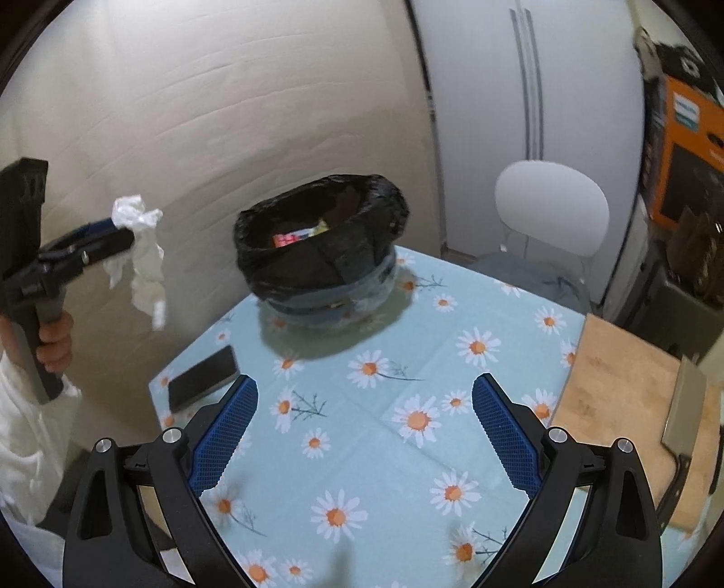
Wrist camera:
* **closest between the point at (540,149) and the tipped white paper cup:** not in the image
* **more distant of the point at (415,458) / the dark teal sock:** not in frame
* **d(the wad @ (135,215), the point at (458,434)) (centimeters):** 41.9
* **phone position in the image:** (204,378)
